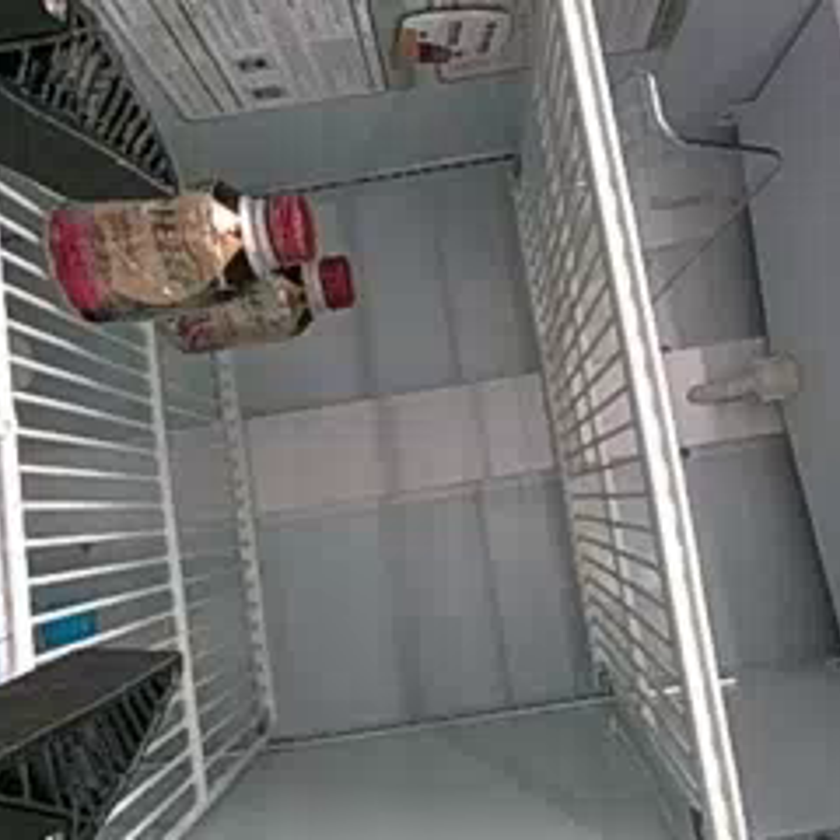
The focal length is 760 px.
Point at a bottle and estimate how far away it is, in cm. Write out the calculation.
Location: (141, 253)
Edges: (55, 269), (314, 231)
Apparent size = sqrt((314 - 55)**2 + (269 - 231)**2) = 262 px
Real size ~ 13.2 cm
Depth = focal length * real size / apparent size = 760 * 13.2 / 262 = 38.3 cm
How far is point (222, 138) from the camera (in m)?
0.571
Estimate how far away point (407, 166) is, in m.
0.666
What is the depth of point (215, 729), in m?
0.615
